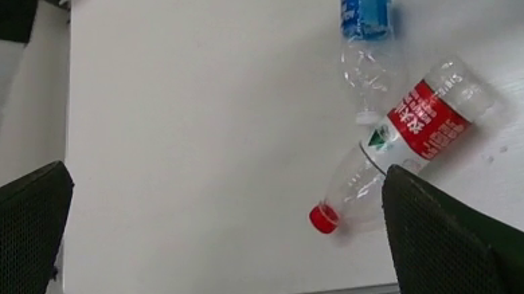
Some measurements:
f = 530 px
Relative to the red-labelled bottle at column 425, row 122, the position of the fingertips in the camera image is lower.
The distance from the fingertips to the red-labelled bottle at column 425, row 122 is 15 in.
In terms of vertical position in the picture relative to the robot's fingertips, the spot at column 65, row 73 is further up.
